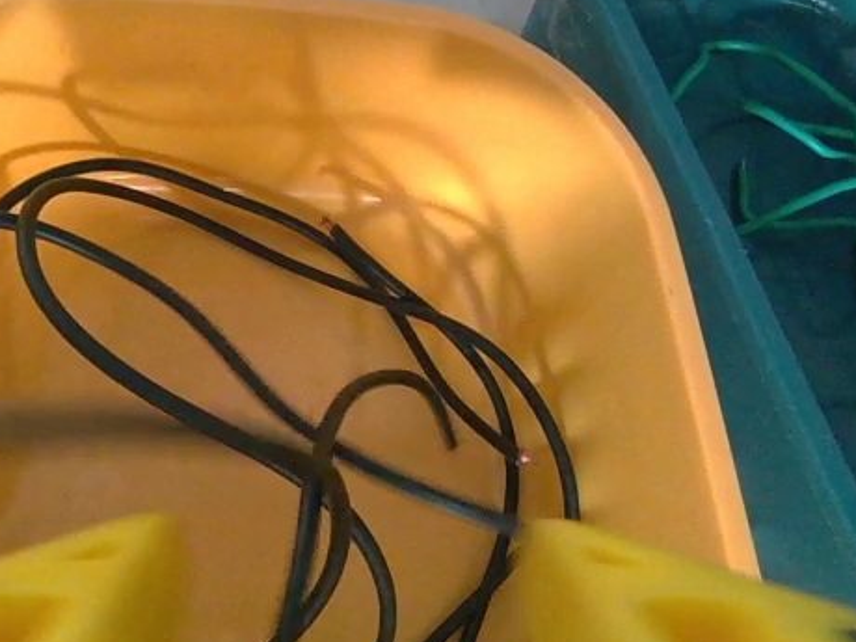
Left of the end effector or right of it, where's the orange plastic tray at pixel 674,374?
Right
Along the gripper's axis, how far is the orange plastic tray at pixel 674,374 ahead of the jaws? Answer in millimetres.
43 mm
